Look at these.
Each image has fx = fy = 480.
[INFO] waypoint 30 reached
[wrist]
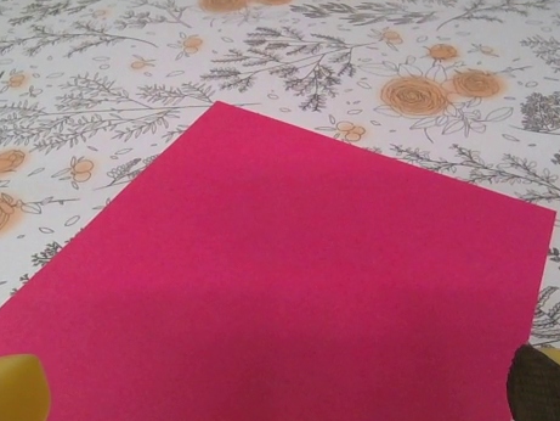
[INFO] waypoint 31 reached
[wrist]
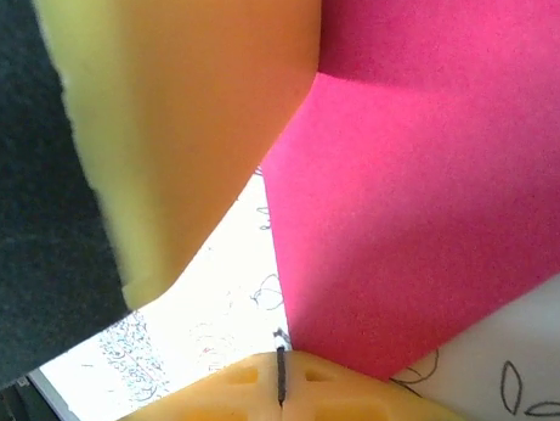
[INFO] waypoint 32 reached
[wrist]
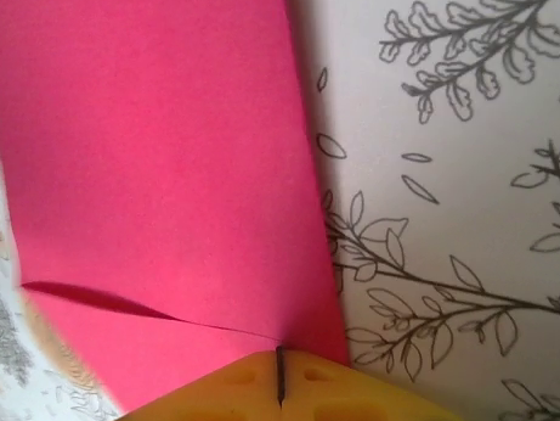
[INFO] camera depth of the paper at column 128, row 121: 9.0 cm
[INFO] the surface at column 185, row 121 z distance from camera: 8.2 cm
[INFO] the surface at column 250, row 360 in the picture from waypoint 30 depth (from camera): 17.7 cm
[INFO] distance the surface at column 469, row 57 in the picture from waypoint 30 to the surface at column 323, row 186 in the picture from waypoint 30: 15.7 cm
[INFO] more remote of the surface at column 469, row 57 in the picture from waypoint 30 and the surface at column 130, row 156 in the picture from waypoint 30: The surface at column 469, row 57 in the picture from waypoint 30
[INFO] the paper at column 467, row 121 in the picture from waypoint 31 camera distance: 5.2 cm
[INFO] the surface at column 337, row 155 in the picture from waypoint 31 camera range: 6.7 cm
